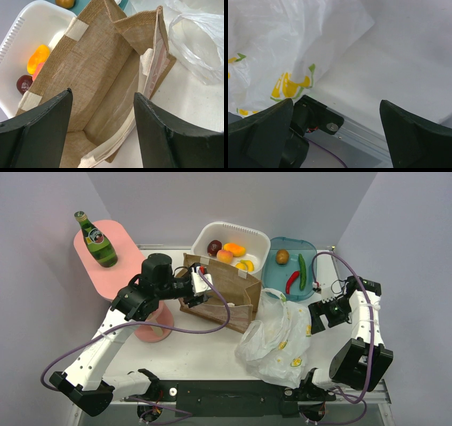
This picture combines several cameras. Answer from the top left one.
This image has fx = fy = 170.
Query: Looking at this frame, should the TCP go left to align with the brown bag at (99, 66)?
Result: yes
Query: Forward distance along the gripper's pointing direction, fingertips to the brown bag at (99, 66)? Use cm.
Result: Roughly 18 cm.
